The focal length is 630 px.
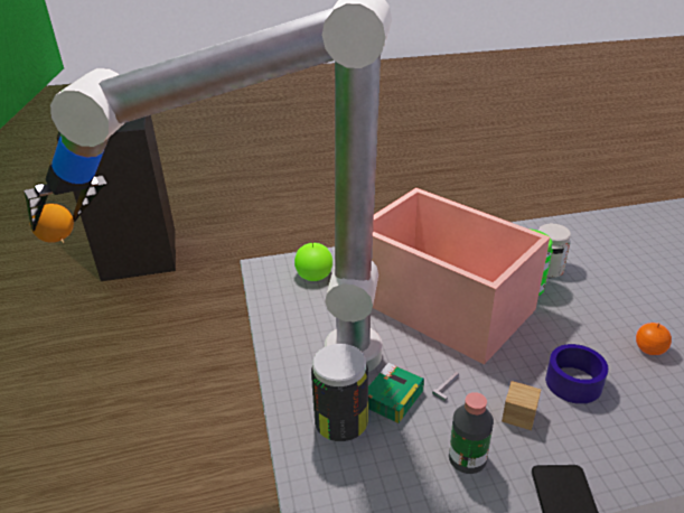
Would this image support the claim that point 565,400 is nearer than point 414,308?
Yes

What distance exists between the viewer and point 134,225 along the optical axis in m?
2.74

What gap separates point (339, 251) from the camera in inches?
38.46

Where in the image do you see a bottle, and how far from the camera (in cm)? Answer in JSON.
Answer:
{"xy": [470, 435], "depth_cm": 86.9}

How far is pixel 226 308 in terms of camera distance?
2.67 m

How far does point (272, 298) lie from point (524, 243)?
50.8 centimetres

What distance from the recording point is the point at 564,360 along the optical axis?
108.0cm

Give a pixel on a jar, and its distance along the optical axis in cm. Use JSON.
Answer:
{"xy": [340, 392], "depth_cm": 90.5}

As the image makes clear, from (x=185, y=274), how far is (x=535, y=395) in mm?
2169

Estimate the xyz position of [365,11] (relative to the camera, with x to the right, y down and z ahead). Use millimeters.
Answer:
(28, -291, 754)

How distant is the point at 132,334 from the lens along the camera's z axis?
100.55 inches

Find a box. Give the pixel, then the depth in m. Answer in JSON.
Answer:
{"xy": [394, 392], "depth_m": 1.014}

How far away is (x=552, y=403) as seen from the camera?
102.4cm

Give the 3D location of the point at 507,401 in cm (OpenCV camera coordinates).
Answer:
(26.0, 22.8, 96.7)

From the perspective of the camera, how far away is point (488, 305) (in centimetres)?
103.5

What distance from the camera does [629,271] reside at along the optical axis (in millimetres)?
1325

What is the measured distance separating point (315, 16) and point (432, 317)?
0.57 metres

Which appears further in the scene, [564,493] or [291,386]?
[291,386]

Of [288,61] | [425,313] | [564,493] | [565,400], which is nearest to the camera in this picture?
[288,61]

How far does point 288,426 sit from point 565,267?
71.2cm
